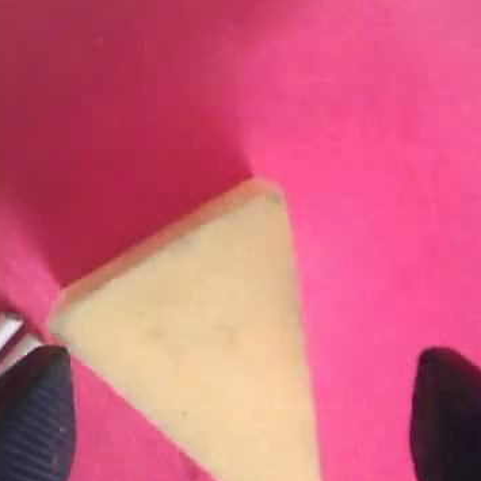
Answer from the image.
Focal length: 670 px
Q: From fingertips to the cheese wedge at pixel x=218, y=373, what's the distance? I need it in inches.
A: 0.3in
